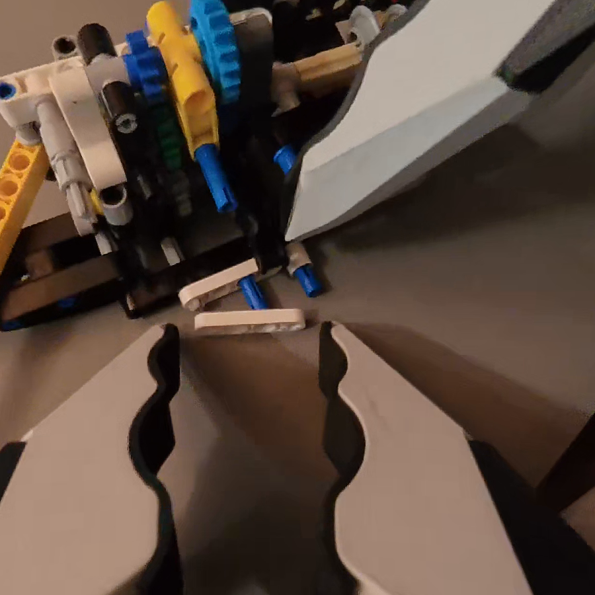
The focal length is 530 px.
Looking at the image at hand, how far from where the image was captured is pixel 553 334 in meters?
0.159

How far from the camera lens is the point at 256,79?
0.134 m

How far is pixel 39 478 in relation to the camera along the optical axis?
0.079 metres

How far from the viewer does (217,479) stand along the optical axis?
0.448 feet

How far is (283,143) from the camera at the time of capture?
13.4 cm

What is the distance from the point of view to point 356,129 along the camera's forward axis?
11.4cm

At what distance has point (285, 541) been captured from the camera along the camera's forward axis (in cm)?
13.1

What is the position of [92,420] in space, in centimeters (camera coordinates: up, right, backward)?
(-2.3, -3.8, -9.4)

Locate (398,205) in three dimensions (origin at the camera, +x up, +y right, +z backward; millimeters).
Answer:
(26, 30, -175)

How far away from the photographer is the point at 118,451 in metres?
0.086

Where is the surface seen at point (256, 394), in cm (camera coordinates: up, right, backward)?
(-2.9, -1.2, -14.7)

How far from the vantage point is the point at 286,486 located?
0.137 metres
